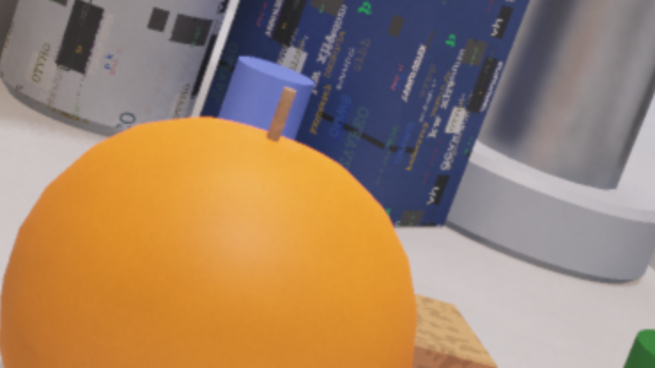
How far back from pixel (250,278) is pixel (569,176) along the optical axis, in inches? 13.5 inches
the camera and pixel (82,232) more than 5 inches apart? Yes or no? yes
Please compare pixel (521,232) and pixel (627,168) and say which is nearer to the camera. pixel (521,232)
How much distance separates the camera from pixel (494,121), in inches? 22.3 inches
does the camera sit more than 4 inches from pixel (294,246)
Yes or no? yes
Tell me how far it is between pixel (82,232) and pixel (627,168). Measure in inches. 29.0 inches
